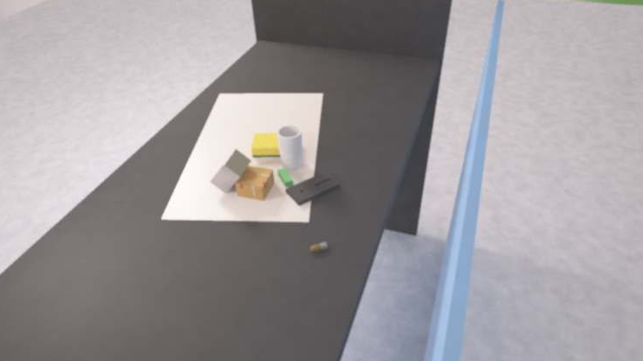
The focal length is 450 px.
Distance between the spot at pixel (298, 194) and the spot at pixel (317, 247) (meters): 0.177 meters
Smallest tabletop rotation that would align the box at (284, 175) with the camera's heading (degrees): 22°
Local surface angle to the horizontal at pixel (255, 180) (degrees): 0°
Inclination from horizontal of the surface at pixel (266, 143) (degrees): 1°
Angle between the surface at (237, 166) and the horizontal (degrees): 39°
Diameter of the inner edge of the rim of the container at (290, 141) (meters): 0.054 meters
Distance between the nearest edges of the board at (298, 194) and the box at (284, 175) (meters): 0.012 meters
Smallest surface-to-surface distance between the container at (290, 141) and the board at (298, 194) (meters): 0.060 meters
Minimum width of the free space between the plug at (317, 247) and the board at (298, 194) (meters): 0.137 meters
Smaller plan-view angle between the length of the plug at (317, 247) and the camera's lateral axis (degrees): 24°
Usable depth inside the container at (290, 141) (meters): 0.102 meters
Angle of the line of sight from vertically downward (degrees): 51°
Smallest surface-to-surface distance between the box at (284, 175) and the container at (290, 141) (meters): 0.009 meters
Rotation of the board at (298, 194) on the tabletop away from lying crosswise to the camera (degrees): 34°
